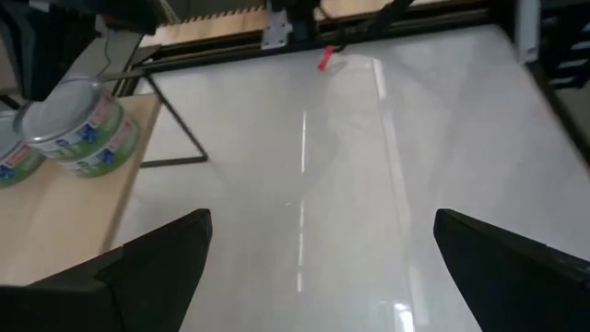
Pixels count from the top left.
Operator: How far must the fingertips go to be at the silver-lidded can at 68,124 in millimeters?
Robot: approximately 268 millimetres
